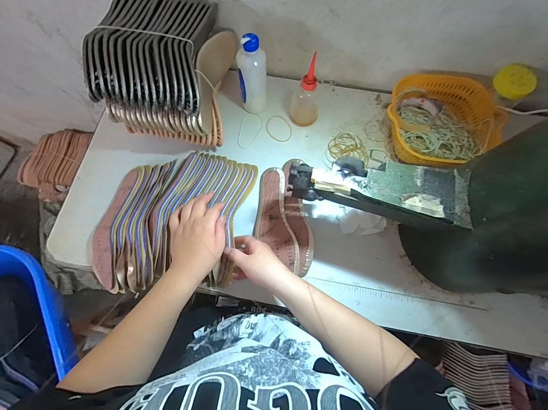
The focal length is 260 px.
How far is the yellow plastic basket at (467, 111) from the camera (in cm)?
56.4
